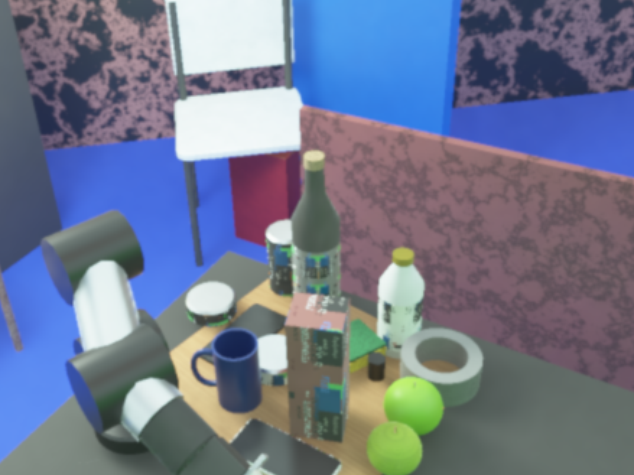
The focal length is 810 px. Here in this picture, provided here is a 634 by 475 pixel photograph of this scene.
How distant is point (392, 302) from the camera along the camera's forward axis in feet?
4.02

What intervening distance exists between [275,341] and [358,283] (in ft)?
1.85

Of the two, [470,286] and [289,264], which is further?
[470,286]

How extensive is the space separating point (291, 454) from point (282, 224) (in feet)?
1.34

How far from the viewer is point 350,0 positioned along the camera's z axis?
2.76 metres

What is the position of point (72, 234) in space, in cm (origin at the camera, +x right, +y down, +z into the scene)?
(-30.6, -0.3, 99.0)

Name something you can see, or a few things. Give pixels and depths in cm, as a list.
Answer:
- can (211, 305): 133.8 cm
- bottle (315, 234): 124.1 cm
- box (318, 365): 107.0 cm

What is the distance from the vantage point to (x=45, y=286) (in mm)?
2731

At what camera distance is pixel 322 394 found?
1.10m

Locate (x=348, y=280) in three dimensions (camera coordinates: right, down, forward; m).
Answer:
(0.068, 0.096, 1.819)

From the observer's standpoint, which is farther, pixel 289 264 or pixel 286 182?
pixel 286 182

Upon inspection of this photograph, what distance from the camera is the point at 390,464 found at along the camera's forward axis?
1070mm

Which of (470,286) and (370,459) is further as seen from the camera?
(470,286)

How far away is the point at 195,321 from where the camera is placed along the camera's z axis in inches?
52.87

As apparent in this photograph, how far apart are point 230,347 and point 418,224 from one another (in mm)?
580

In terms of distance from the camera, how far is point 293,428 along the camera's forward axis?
3.772 feet

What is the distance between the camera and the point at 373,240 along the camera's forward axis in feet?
5.64

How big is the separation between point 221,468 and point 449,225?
850 millimetres
